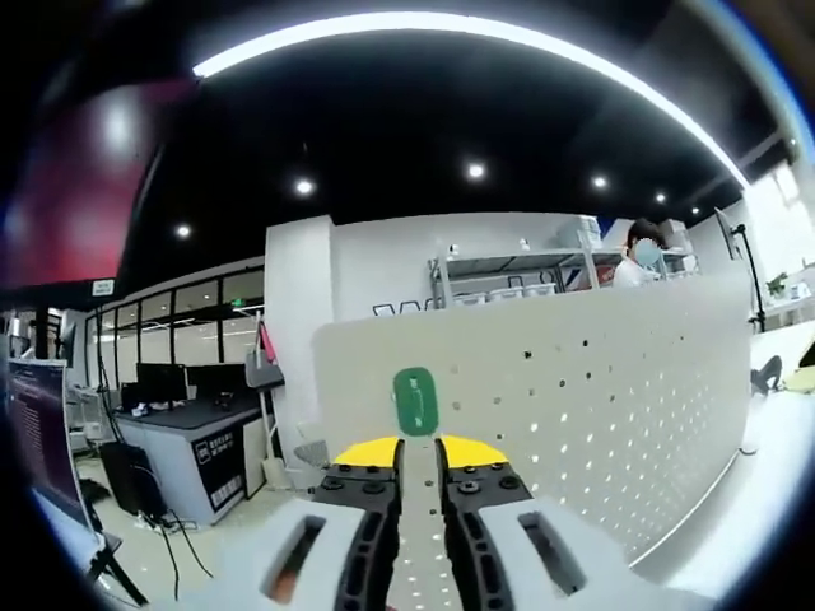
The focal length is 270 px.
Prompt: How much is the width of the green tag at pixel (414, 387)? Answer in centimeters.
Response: 2.5

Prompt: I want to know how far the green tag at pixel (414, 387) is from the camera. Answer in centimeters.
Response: 16.2

